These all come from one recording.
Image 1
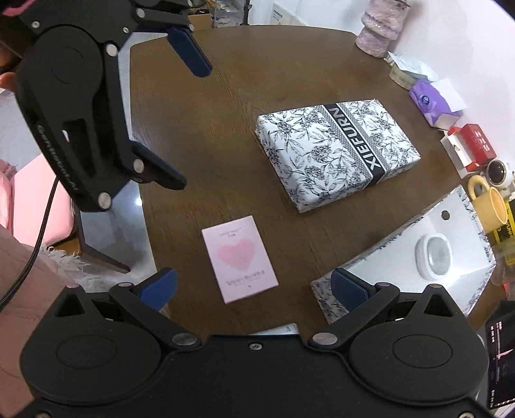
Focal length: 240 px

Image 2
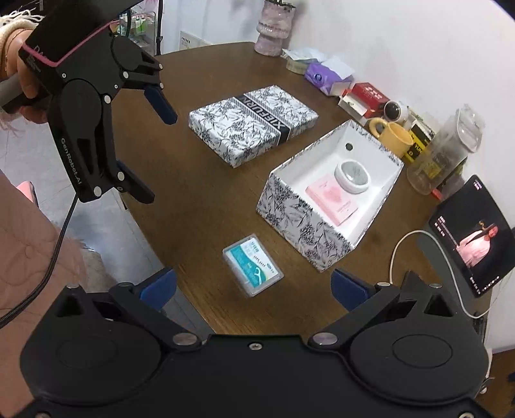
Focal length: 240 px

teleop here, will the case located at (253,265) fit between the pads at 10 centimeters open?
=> yes
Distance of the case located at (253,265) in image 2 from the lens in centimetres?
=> The case located at (253,265) in image 2 is at a depth of 33.2 centimeters.
